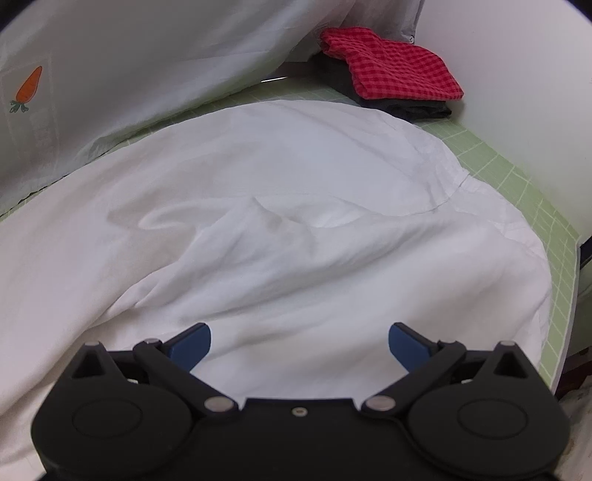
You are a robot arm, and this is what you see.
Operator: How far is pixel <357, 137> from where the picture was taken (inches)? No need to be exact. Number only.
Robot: 13
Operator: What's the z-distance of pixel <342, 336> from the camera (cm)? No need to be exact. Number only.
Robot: 18
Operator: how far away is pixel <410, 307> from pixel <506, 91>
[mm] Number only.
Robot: 542
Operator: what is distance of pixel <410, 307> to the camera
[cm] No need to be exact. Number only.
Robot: 19
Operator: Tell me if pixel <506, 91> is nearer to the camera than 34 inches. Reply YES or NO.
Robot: YES
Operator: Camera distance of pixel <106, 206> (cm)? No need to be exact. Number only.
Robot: 25
